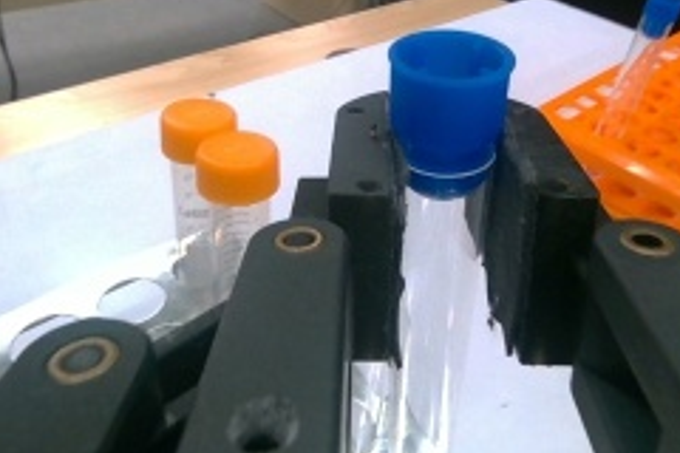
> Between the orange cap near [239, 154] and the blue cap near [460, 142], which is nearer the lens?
the blue cap
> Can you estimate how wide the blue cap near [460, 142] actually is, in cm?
around 1.7 cm
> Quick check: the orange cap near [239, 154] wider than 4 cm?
no
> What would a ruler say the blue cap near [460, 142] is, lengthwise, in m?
around 0.028 m
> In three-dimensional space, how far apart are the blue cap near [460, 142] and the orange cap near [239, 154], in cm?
around 7.5 cm
